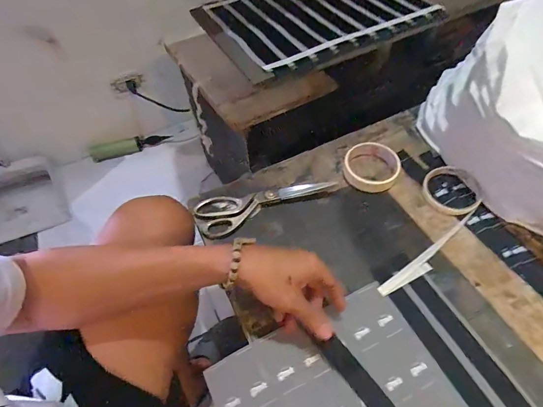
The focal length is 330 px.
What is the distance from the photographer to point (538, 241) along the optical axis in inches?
19.34

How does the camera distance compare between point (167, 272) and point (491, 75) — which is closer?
point (167, 272)

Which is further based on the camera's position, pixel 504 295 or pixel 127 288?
pixel 504 295

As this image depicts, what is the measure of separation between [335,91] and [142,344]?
21.82 inches

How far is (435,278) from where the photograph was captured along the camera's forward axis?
46.5 cm

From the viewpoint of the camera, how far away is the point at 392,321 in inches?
17.01

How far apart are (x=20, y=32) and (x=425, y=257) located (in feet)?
3.572

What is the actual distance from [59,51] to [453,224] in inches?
40.56

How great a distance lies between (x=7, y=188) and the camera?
1021 millimetres

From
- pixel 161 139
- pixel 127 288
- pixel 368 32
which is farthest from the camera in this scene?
pixel 161 139

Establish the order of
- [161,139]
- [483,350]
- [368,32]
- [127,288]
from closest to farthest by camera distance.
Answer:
1. [127,288]
2. [483,350]
3. [368,32]
4. [161,139]

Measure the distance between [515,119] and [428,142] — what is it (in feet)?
0.553

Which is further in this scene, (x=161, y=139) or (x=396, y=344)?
(x=161, y=139)

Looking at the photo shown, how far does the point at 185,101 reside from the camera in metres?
1.103

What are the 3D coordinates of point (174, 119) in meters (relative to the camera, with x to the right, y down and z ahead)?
(-0.343, -0.296, 1.161)

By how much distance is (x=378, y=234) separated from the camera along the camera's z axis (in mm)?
510

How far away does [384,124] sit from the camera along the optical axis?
24.87 inches

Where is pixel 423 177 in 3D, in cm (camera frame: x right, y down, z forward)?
(25.2, -4.3, 56.1)

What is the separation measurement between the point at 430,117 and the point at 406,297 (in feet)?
1.101

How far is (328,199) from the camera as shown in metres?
0.539

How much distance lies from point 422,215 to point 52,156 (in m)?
1.141

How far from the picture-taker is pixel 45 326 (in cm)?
35.0

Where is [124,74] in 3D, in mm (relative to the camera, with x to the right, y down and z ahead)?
(-436, -382, 968)
